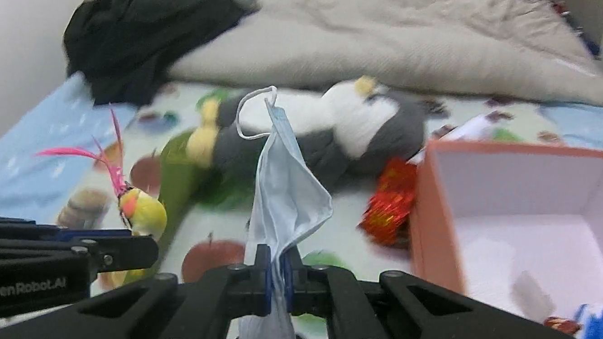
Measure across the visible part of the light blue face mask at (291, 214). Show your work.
Actual size: about 3.7 cm
Endpoints: (252, 215), (331, 214)
Size in pixels = sqrt((331 - 252)^2 + (215 - 214)^2) = 79 px
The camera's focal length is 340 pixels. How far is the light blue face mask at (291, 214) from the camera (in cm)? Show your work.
Depth = focal length * actual size / size in pixels = 340 * 3.7 / 79 = 15.9 cm
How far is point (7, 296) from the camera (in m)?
0.080
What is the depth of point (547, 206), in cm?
35.6
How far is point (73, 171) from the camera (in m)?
0.557
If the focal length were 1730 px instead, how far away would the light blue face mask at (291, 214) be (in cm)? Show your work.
Depth = focal length * actual size / size in pixels = 1730 * 3.7 / 79 = 81.0 cm
